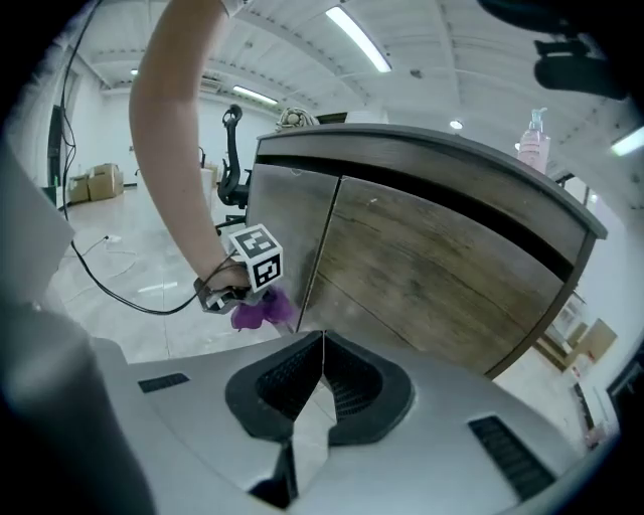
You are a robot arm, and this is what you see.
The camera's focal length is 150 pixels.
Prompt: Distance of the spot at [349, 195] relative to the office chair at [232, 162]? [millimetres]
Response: Just about 1197 mm.

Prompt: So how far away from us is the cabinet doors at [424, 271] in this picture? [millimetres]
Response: 184 mm from the camera.

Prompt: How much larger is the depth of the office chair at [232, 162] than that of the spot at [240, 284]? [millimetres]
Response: Depth difference is 724 mm.

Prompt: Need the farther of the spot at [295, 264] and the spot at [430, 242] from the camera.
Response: The spot at [295, 264], it's more distant.

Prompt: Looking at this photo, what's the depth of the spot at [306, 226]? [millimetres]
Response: Around 324 mm.

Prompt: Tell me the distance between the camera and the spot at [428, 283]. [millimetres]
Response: Around 181 mm.

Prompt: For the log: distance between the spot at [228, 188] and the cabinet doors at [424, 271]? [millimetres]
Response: My estimate is 1377 mm.

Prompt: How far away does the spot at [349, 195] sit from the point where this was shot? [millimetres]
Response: It's about 245 mm away.

